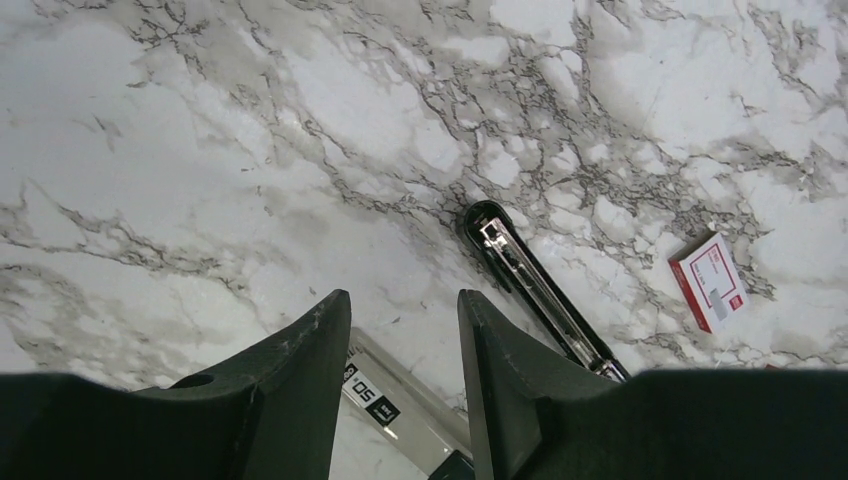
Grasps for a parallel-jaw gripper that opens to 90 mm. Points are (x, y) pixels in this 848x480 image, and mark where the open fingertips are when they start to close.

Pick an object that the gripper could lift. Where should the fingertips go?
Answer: [[503, 310], [554, 265]]

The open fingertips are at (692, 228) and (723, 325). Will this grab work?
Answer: Yes

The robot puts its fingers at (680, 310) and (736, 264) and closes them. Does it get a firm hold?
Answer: Yes

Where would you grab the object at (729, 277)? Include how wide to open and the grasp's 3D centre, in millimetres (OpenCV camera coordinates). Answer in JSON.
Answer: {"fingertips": [[674, 304], [736, 258]], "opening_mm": 61, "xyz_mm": [208, 27, 322]}

